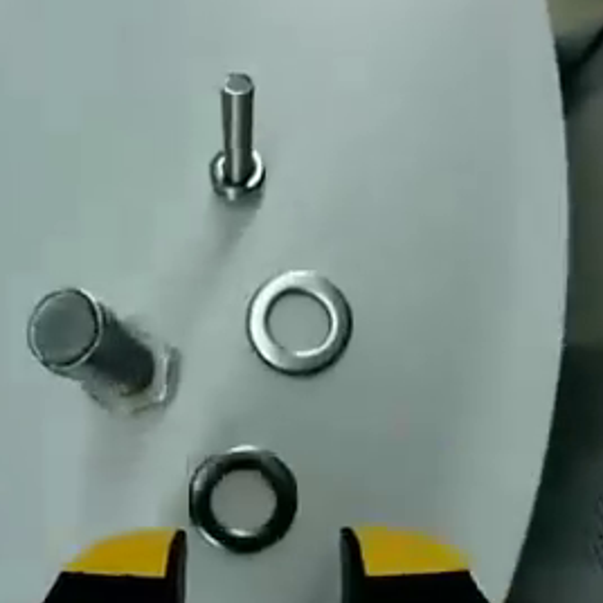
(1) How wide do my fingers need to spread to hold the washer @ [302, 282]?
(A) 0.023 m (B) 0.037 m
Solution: B
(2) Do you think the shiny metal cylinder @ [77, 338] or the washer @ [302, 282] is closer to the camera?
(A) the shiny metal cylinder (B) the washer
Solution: A
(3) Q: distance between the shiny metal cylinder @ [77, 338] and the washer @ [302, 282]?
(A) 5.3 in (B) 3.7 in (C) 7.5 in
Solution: B
